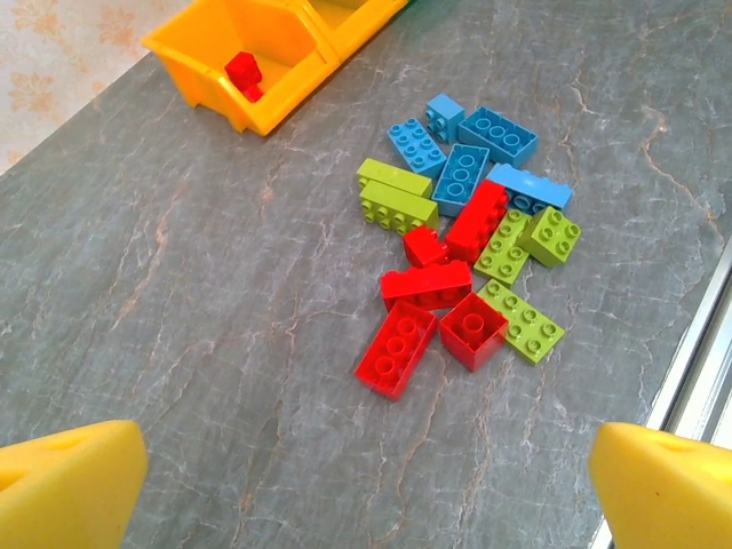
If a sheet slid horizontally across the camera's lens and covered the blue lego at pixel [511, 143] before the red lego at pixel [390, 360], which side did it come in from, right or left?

Right.

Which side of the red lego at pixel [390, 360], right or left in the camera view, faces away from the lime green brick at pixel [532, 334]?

Left.

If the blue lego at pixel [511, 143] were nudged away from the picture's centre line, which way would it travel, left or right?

Right.

